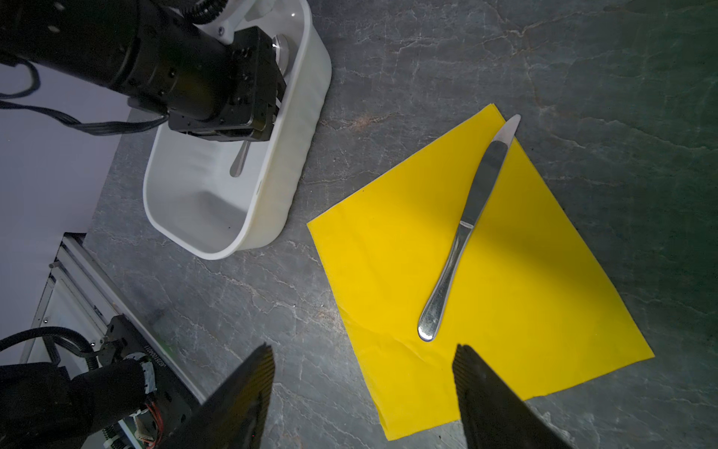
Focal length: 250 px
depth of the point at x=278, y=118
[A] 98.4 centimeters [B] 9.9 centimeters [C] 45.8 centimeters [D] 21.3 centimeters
D
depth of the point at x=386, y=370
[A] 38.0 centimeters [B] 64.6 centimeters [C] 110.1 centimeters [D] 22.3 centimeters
D
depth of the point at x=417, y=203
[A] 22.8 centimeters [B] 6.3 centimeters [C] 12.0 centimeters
A
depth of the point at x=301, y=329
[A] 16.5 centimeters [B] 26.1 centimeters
B
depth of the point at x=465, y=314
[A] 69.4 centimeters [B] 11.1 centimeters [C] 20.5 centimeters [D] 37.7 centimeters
C
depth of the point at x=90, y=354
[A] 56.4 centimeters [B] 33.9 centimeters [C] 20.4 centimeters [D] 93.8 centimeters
B
